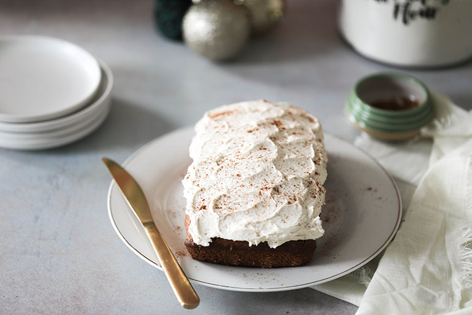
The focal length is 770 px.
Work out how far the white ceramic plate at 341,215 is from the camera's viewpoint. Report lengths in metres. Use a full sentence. In this image, the depth of the white ceramic plate at 341,215 is roughly 0.727 m.
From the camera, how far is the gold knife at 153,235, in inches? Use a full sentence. In this image, the depth of the gold knife at 153,235 is roughly 26.6 in.
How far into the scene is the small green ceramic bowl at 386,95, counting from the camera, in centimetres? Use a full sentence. From the viewpoint of this photo, the small green ceramic bowl at 386,95 is 87.7 cm away.
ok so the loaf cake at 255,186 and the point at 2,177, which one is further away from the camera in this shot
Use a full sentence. Of the loaf cake at 255,186 and the point at 2,177, the more distant from the viewpoint is the point at 2,177.
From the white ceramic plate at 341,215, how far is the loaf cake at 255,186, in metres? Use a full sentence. Going straight from the white ceramic plate at 341,215 to the loaf cake at 255,186 covers 0.110 m.
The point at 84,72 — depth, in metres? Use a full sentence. From the lens, the point at 84,72 is about 0.899 m away.
